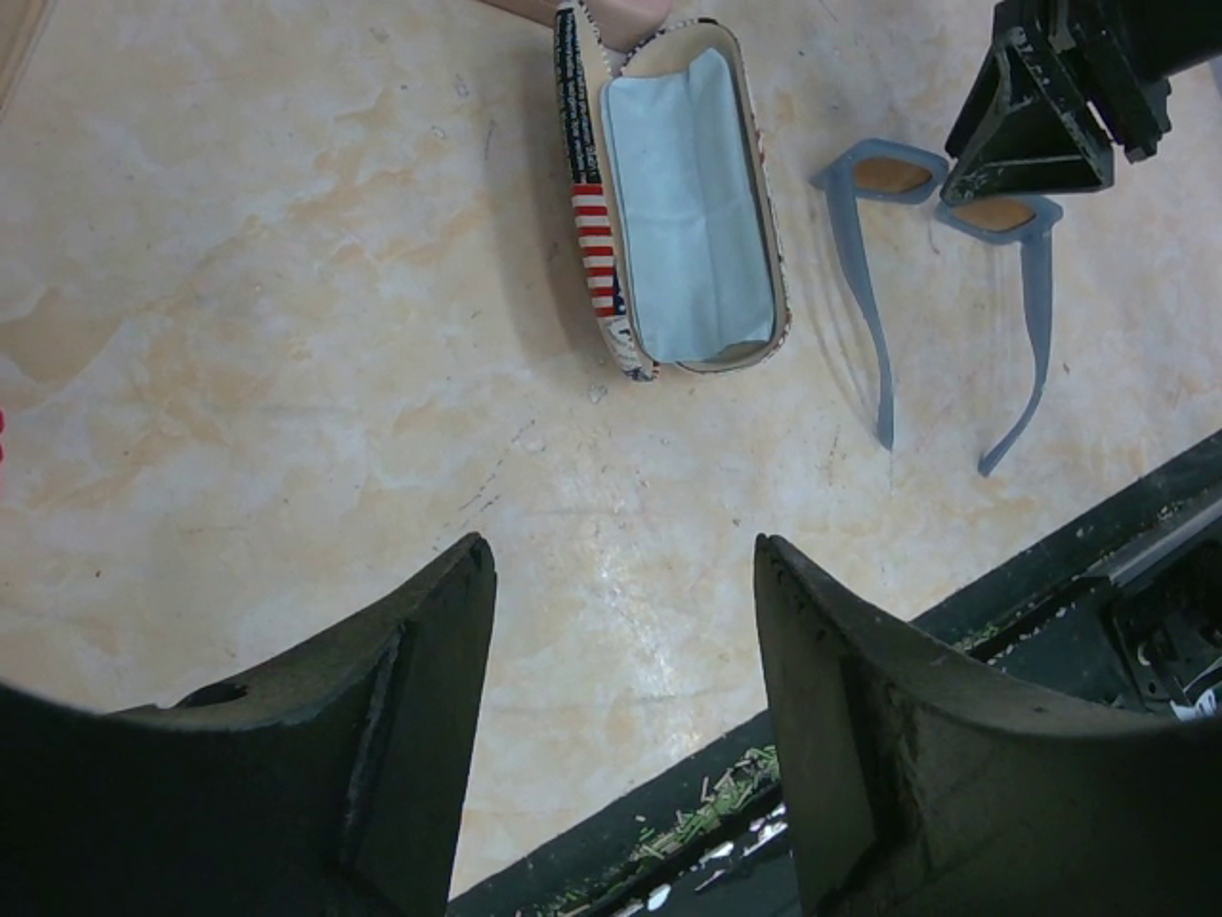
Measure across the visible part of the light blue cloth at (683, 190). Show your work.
Physical size ≈ 13.5 cm
Edge pixels: (664, 77), (713, 357)
Size in pixels = √((713 − 664)² + (357 − 77)²) = 284 px
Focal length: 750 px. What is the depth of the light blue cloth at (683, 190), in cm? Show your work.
Distance = focal length × physical size ÷ size in pixels = 750 × 13.5 ÷ 284 = 35.7 cm
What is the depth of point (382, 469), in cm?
29.1
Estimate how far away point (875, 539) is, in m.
0.384
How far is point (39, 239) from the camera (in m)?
0.254
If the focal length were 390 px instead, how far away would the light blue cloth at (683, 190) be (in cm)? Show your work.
Distance = focal length × physical size ÷ size in pixels = 390 × 13.5 ÷ 284 = 18.5 cm
